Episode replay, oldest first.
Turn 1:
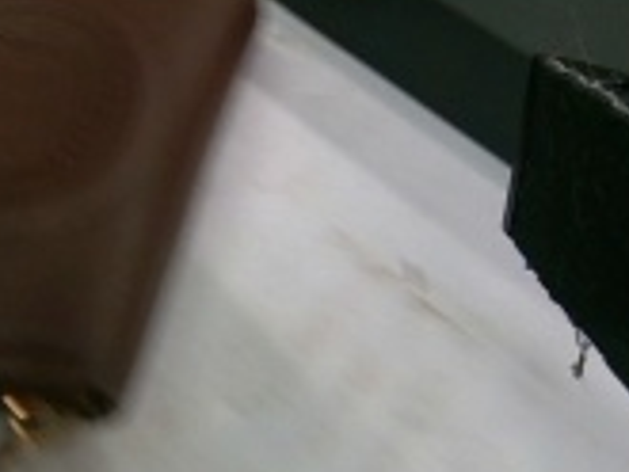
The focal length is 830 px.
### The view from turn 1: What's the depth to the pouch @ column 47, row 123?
5.7 inches

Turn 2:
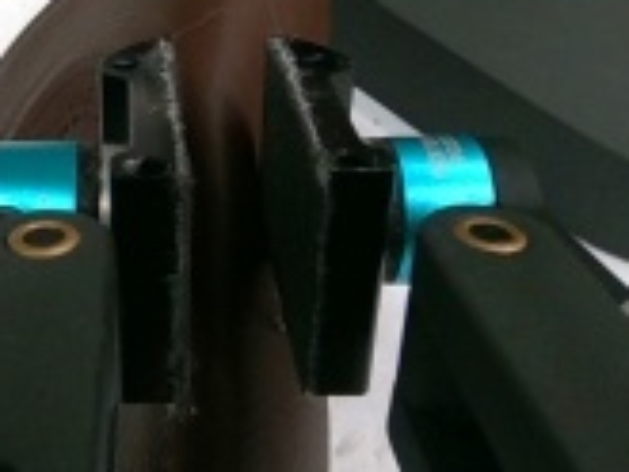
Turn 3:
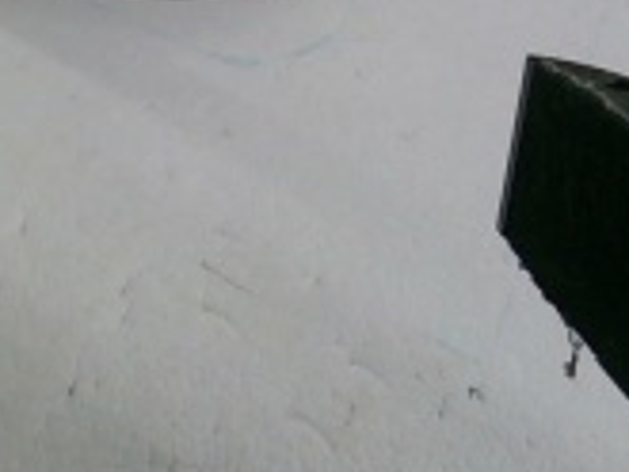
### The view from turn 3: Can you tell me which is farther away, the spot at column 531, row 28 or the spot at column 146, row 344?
the spot at column 531, row 28

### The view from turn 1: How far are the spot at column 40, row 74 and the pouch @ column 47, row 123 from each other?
0.5 inches

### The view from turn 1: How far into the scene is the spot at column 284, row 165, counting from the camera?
7.2 inches

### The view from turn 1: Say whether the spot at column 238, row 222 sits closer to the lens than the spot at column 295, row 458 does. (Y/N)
N

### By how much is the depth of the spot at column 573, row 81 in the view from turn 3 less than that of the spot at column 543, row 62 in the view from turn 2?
4.7 inches

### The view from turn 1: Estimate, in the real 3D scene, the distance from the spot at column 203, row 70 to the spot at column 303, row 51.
1.7 inches

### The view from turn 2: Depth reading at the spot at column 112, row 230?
3.2 inches

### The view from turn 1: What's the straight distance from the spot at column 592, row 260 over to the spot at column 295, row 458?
2.8 inches

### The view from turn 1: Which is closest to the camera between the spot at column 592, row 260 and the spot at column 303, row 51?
the spot at column 592, row 260

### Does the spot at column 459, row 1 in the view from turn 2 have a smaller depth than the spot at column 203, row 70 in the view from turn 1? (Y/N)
N

